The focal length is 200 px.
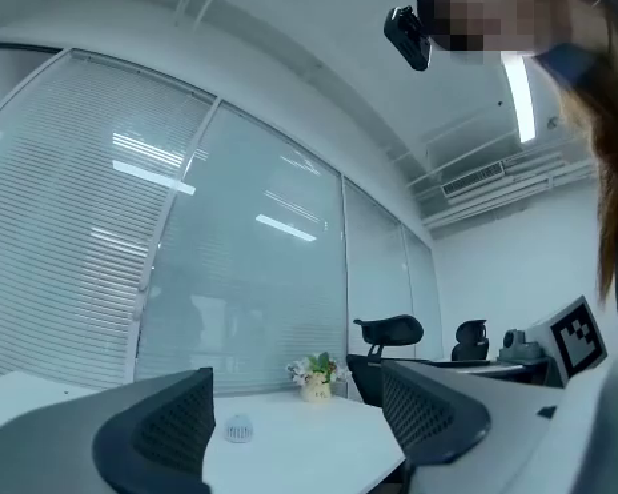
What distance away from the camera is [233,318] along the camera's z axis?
2.478ft

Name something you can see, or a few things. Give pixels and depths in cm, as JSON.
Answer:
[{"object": "fan", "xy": [240, 428], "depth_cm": 39.0}]

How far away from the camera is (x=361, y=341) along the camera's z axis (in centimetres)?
122.4

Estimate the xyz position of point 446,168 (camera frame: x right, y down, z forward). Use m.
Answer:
(2.054, -1.193, 2.627)

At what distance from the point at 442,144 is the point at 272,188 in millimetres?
2564

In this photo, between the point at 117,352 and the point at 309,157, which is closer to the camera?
the point at 117,352

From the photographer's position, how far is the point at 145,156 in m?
0.678

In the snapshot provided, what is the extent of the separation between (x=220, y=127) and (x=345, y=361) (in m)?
1.538

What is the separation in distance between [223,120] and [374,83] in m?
1.676

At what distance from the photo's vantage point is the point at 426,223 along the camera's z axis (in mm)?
2897

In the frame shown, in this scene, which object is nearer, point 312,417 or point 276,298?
point 312,417

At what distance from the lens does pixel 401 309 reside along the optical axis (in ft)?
5.734

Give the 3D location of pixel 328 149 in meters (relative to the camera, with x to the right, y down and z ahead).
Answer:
(0.168, -0.825, 1.629)

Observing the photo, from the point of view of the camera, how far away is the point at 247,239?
0.905 m

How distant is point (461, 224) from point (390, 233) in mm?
1812

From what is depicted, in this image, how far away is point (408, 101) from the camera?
1887mm

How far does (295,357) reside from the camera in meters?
0.885

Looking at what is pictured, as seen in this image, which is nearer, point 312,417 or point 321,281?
point 312,417
